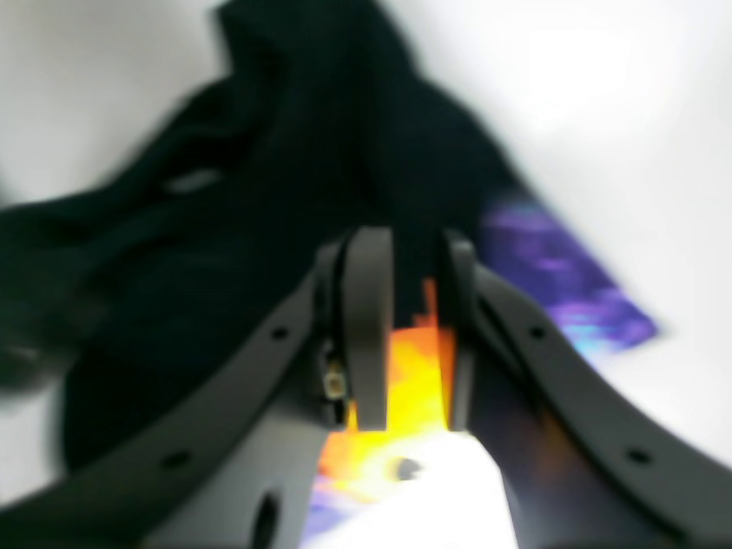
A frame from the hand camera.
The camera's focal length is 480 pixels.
Check which of the point at (607, 237) and the point at (285, 372) is farther from the camera. Reply in plain English.
The point at (607, 237) is more distant.
I'm checking: the point at (253, 423) further than 4 cm from the camera? Reply YES or NO.
YES
How far does the point at (285, 372) sit from the point at (319, 42)? Use centimetres. Reply in plain English.
Approximately 22.5 cm.
